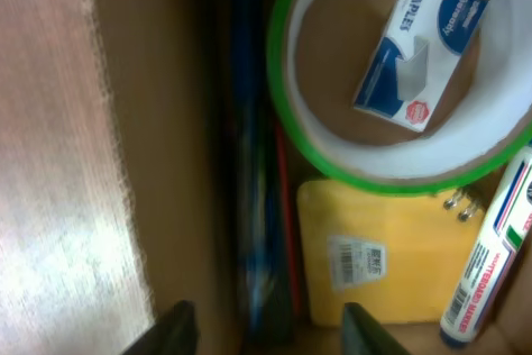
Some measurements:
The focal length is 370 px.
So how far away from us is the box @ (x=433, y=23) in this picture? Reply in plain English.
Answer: Looks like 13.3 cm.
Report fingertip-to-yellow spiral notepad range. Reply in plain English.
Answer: 8.9 cm.
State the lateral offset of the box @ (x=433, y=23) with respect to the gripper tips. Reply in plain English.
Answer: Something like 6.0 cm right.
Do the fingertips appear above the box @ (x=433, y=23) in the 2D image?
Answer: No.
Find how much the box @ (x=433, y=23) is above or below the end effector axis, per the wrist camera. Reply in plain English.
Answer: Just 7.0 cm up.
